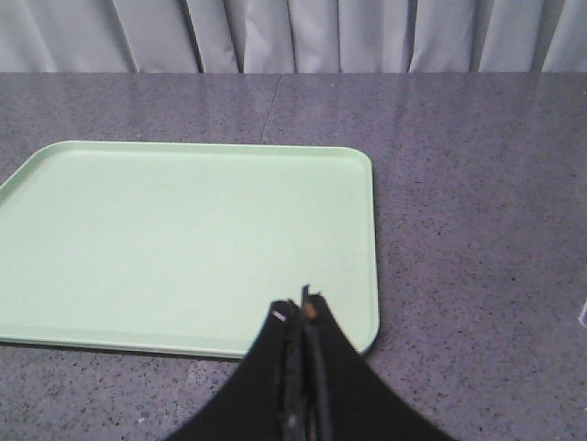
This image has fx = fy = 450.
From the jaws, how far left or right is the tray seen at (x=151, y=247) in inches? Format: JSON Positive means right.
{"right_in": -4.9}
